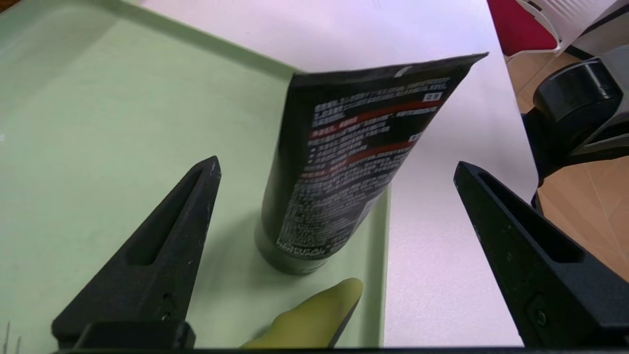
Can you tell if the tube located at (344, 162) is more than 0.078 m away from the camera?
Answer: yes
Quick one: depth of point (153, 60)?
Answer: 0.227 m
From this vantage point, how far off is point (224, 199)?
Answer: 0.187 m
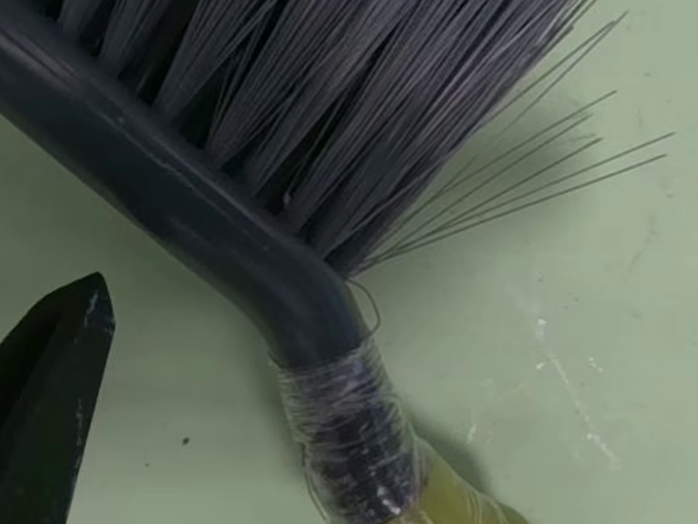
Can you tell if point (254, 180) is more than 0.22 m away from the camera?
Answer: no
Quick one: depth of the grey-bristled brush located at (136, 131)?
Answer: 0.113 m
From this vantage point, how far off is point (79, 168)?
Answer: 0.116 m
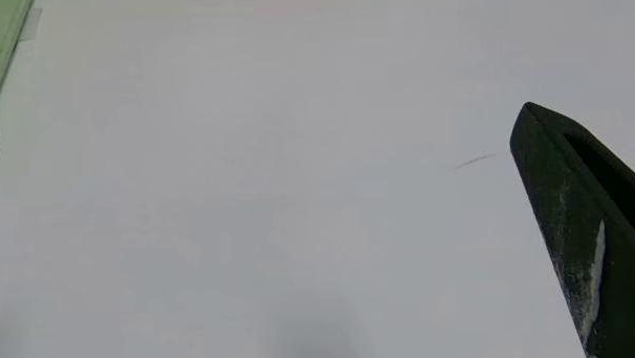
Can you tell if point (29, 231) is more than 0.5 m away from the camera?
Answer: no
Quick one: depth of point (422, 153)?
Answer: 0.289 m
From this vantage point, how far off is point (207, 194)?
Answer: 0.258 m
